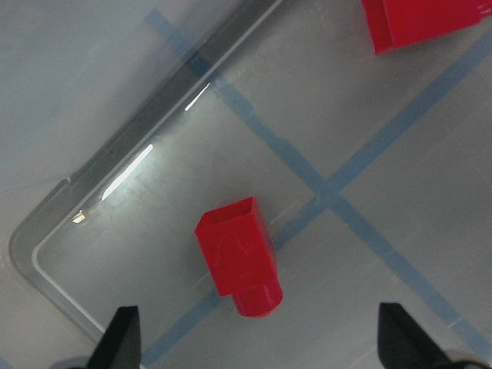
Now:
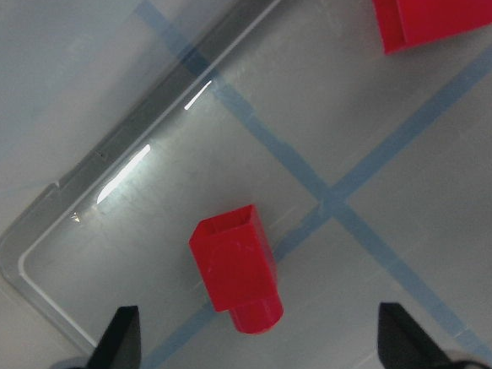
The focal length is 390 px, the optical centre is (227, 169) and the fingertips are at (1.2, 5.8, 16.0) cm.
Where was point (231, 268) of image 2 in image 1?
[234, 254]
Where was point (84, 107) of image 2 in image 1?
[95, 107]
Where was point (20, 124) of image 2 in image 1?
[41, 123]
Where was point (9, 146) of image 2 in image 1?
[30, 143]
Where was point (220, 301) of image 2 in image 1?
[224, 286]
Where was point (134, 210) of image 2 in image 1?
[142, 204]
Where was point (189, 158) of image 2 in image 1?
[193, 153]
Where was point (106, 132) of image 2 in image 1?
[115, 130]
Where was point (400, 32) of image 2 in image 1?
[388, 34]
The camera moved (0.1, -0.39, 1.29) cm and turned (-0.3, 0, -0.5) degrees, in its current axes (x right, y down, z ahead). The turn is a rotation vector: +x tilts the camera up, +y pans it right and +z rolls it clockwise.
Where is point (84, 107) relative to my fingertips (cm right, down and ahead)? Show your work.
In image 1: (95, 107)
Lens distortion: small
Without the rotation = (95, 107) rotated by (0.3, 0, 0.5) degrees = (95, 104)
Parallax in x = 95 − 84 = 11 px
Pixels from centre = 95 − 227 = -132 px
Depth = (focal length × move right − pixels from centre × move ahead) / parallax = (390 × 0.1 − (-132) × 1.29) / 11 = (39 − (-170.28)) / 11 = 209.28 / 11 = 19.0 cm
Right of the camera = (x − centre x) × depth / focal length = (84 − 227) × 19.0 / 390 = -7.0 cm
Down from the camera = (y − centre y) × depth / focal length = (107 − 169) × 19.0 / 390 = -3.0 cm
Offset = (right, down, depth) − fingertips = (-7.0, -3.0, 19.0) − (1.2, 5.8, 16.0) = (-8.2, -8.8, 3.0) cm
If I closed now, would that point be between the fingertips? no
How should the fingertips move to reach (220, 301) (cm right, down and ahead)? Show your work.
In image 1: (224, 286)
Lens distortion: small
Without the rotation = (224, 286) rotated by (0.3, 0, 0.5) degrees = (223, 284)
Parallax in y = 284 − 301 = -17 px
Pixels from centre = 284 − 169 = 115 px
Depth = (focal length × move down − pixels from centre × move ahead) / parallax = (390 × (-0.39) − 115 × 1.29) / (-17) = (-152.1 − 148.35) / (-17) = -300.45 / (-17) = 17.7 cm
Right of the camera = (x − centre x) × depth / focal length = (220 − 227) × 17.7 / 390 = -0.3 cm
Down from the camera = (y − centre y) × depth / focal length = (301 − 169) × 17.7 / 390 = 6.0 cm
Offset = (right, down, depth) − fingertips = (-0.3, 6.0, 17.7) − (1.2, 5.8, 16.0) = (-1.5, 0.2, 1.7) cm
If I closed now, would that point be between the fingertips? no
